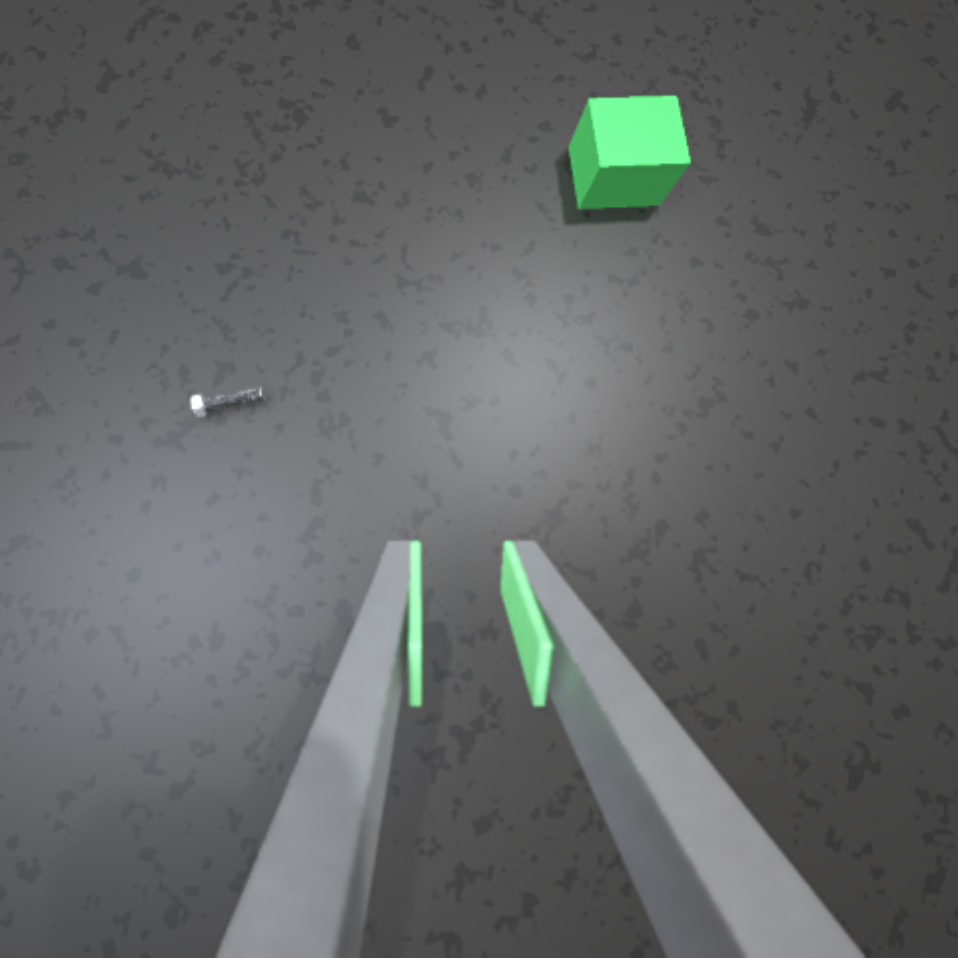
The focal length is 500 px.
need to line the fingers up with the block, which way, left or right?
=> Right
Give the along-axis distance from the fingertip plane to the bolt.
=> 58 mm
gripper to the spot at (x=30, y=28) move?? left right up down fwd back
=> 150 mm left, 147 mm up, 132 mm forward
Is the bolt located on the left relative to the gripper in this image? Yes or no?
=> Yes
